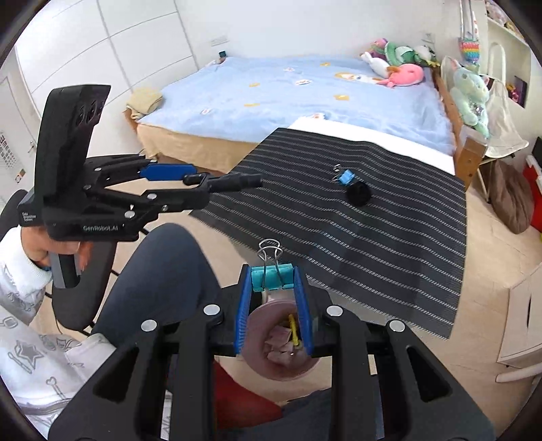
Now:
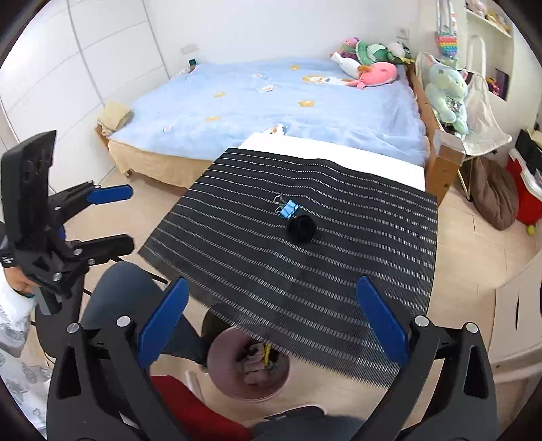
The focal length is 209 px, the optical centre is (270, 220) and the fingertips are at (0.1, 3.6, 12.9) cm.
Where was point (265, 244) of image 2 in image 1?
[327, 205]
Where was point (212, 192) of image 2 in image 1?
[269, 162]
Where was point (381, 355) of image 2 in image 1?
[434, 304]
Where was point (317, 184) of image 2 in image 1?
[366, 160]
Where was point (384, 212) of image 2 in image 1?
[425, 187]
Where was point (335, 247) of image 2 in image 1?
[388, 211]
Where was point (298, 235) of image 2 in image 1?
[356, 199]
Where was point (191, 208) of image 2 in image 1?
[250, 175]
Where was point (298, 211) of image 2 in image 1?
[354, 179]
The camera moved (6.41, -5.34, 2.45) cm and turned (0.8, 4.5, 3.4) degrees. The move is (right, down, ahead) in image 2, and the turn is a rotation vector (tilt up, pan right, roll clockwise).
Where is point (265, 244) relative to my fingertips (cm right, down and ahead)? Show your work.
Match in image 1: (327, 205)
Lens distortion: small
Without the rotation = (327, 205) rotated by (-0.8, -4.5, -3.4) degrees = (309, 205)
Shift in x = 309 − 265 = 44 px
Pixels from centre = 309 − 270 = 39 px
Depth = (focal length × move right − pixels from centre × move ahead) ÷ shift = (209 × 6.41 − 39 × 2.45) ÷ 44 = (1339.69 − 95.55) ÷ 44 = 1244.14 ÷ 44 = 28.3 cm
Right of the camera = (x − centre x) × depth ÷ focal length = (265 − 270) × 28.3 ÷ 209 = -0.7 cm
Down from the camera = (y − centre y) × depth ÷ focal length = (244 − 220) × 28.3 ÷ 209 = 3.2 cm
From the fingertips = (right, down, depth) − fingertips = (-0.7, 3.2, 28.3) − (0.1, 3.6, 12.9) = (-0.8, -0.4, 15.4) cm
Is that point where the fingertips would close? no
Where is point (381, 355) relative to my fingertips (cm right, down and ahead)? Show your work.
Match in image 1: (434, 304)
Lens distortion: too large to triangulate
Estimated depth ≈ 16.4 cm
Right of the camera ≈ 11.8 cm
Down from the camera ≈ 14.3 cm
From the fingertips = (right, down, depth) − fingertips = (11.8, 14.3, 16.4) − (0.1, 3.6, 12.9) = (11.7, 10.7, 3.5) cm
Is that point where the fingertips would close? no
